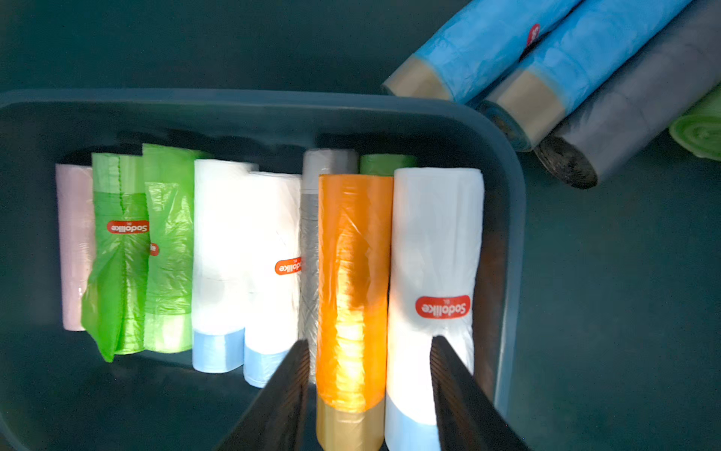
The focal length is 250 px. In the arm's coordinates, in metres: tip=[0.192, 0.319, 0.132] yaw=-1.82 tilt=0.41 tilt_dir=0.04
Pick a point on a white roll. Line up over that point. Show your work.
White roll: pixel (433, 241)
Going straight down, the gripper lands at: (378, 310)
Error right in the image ≈ 0.027 m
Error up in the image ≈ 0.038 m
Image right, in the arm's axes = (cos(yaw), sin(yaw)) = (cos(-1.82), sin(-1.82)) = (-0.247, -0.969)
Image up, in the arm's axes = (-sin(yaw), cos(yaw)) = (0.969, -0.247)
Move = error right × image right + error up × image up = 0.027 × (-0.247, -0.969) + 0.038 × (0.969, -0.247) = (0.030, -0.036) m
New position = tip + move = (0.192, 0.319) + (0.030, -0.036) = (0.222, 0.283) m
Distance to move = √(0.030² + (-0.036)²) = 0.047 m
Lined up to begin with (within 0.02 m)? 0.047 ≥ 0.02, so no
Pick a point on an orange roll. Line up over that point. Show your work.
Orange roll: pixel (353, 273)
Going straight down, the gripper lands at: (378, 310)
Error right in the image ≈ -0.014 m
Error up in the image ≈ 0.019 m
Image right, in the arm's axes = (cos(yaw), sin(yaw)) = (cos(-1.82), sin(-1.82)) = (-0.247, -0.969)
Image up, in the arm's axes = (-sin(yaw), cos(yaw)) = (0.969, -0.247)
Move = error right × image right + error up × image up = -0.014 × (-0.247, -0.969) + 0.019 × (0.969, -0.247) = (0.022, 0.009) m
New position = tip + move = (0.192, 0.319) + (0.022, 0.009) = (0.214, 0.328) m
Distance to move = √(0.022² + 0.009²) = 0.024 m
Lined up to begin with (within 0.02 m)? 0.024 ≥ 0.02, so no
